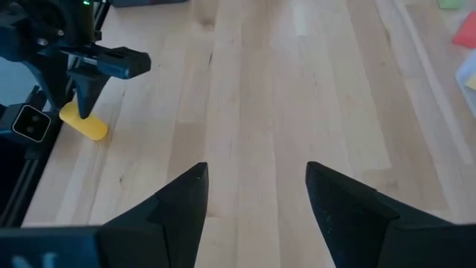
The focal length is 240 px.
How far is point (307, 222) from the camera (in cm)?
27.3
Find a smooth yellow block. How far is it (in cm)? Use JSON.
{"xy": [91, 126], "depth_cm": 33.9}
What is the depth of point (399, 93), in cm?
33.7
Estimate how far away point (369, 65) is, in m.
0.365
